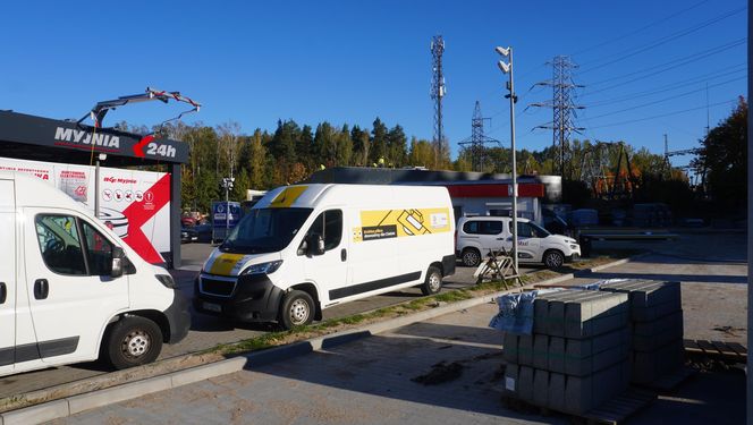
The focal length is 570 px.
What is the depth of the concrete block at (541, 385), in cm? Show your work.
Edge pixels: (541, 370), (540, 405)
Actual span ≈ 33.5 cm
Span in pixels = √((541 − 540)² + (405 − 370)²) = 35 px
Depth = focal length × actual span / span in pixels = 570 × 33.5 / 35 = 545.6 cm
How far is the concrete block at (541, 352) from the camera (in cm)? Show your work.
Edge pixels: (540, 334), (540, 369)
Actual span ≈ 32.5 cm
Span in pixels = 369 − 334 = 35 px
Depth = focal length × actual span / span in pixels = 570 × 32.5 / 35 = 529.3 cm
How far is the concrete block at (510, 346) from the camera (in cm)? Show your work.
Edge pixels: (510, 332), (509, 362)
Actual span ≈ 29.2 cm
Span in pixels = √((510 − 509)² + (362 − 332)²) = 30 px
Depth = focal length × actual span / span in pixels = 570 × 29.2 / 30 = 554.8 cm
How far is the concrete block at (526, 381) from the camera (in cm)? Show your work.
Edge pixels: (525, 366), (524, 399)
Actual span ≈ 31.8 cm
Span in pixels = √((525 − 524)² + (399 − 366)²) = 33 px
Depth = focal length × actual span / span in pixels = 570 × 31.8 / 33 = 549.3 cm
